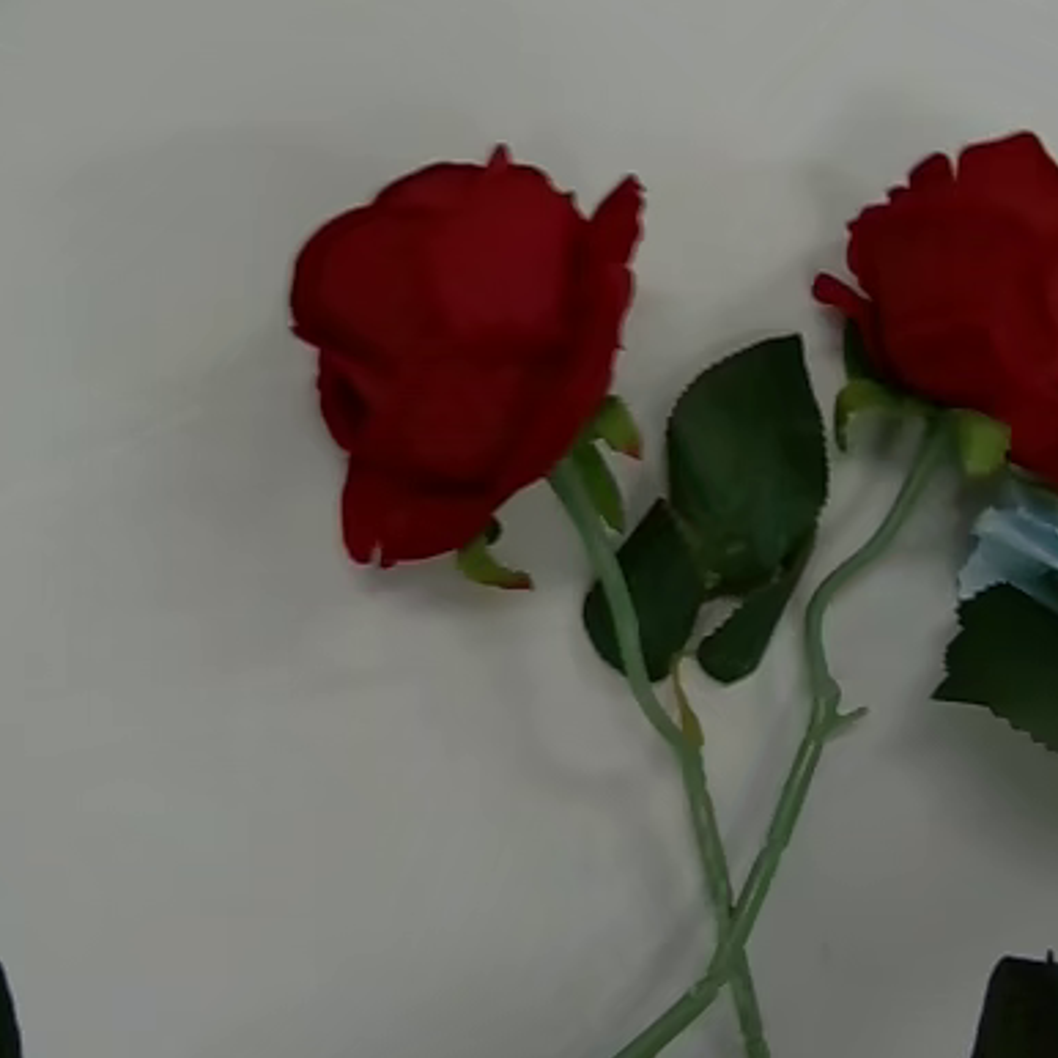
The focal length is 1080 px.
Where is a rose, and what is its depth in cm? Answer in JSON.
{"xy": [453, 341], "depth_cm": 20.7}
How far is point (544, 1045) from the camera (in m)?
0.254
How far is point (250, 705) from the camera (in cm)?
24.7
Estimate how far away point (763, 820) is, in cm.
27.7
